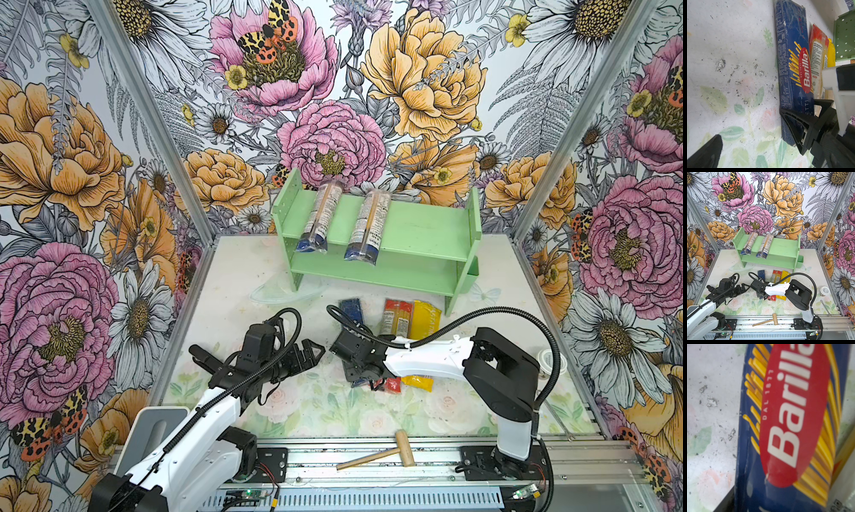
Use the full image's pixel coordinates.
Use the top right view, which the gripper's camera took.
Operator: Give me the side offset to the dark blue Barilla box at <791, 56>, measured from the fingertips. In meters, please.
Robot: Right: 0.036 m.
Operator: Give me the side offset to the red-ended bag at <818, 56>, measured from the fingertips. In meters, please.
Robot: Right: 0.129 m.
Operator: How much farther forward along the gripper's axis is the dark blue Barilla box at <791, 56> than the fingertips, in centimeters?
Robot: ~13.5 cm.
